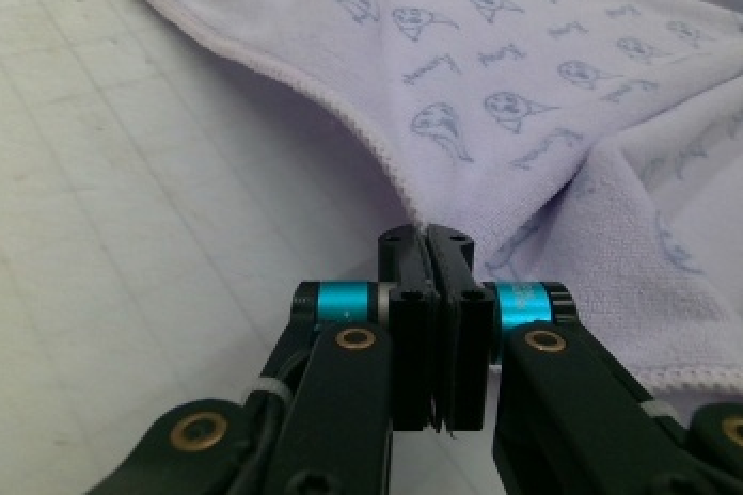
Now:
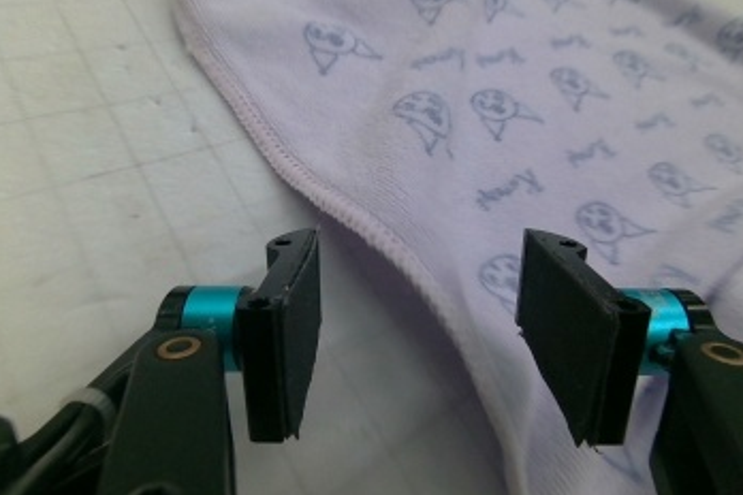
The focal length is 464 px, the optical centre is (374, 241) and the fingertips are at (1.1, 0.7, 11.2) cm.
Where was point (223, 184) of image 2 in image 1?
[175, 102]
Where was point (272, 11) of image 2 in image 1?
out of view
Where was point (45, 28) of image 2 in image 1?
out of view
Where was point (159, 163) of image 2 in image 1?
[118, 88]
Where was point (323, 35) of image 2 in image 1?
out of view
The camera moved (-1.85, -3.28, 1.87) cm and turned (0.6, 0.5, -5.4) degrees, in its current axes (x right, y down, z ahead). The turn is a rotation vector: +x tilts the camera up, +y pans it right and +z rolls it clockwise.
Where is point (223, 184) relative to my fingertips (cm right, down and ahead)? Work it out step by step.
Match in image 1: (175, 102)
Lens distortion: small
Corrected for the turn = (175, 102) rotated by (-0.6, -0.5, 5.4) degrees = (185, 88)
Shift in y = 88 − 184 = -96 px
Pixels from centre = 88 − 241 = -153 px
Depth = (focal length × move down − pixels from centre × move ahead) ÷ shift = (464 × (-3.28) − (-153) × 1.87) ÷ (-96) = (-1521.92 − (-286.11)) ÷ (-96) = -1235.81 ÷ (-96) = 12.9 cm
Right of the camera = (x − centre x) × depth ÷ focal length = (223 − 374) × 12.9 ÷ 464 = -4.2 cm
Down from the camera = (y − centre y) × depth ÷ focal length = (184 − 241) × 12.9 ÷ 464 = -1.6 cm
Offset = (right, down, depth) − fingertips = (-4.2, -1.6, 12.9) − (1.1, 0.7, 11.2) = (-5.3, -2.3, 1.7) cm
Between the fingers? no
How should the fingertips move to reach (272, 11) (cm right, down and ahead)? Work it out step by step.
Match in image 1: out of view, so can't triangulate
Estimated depth ≈ 15.8 cm
Right of the camera = (x − centre x) × depth ÷ focal length = (272 − 374) × 15.8 ÷ 464 = -3.5 cm
Down from the camera = (y − centre y) × depth ÷ focal length = (11 − 241) × 15.8 ÷ 464 = -7.8 cm
Offset = (right, down, depth) − fingertips = (-3.5, -7.8, 15.8) − (1.1, 0.7, 11.2) = (-4.6, -8.5, 4.6) cm
Between the fingers? no
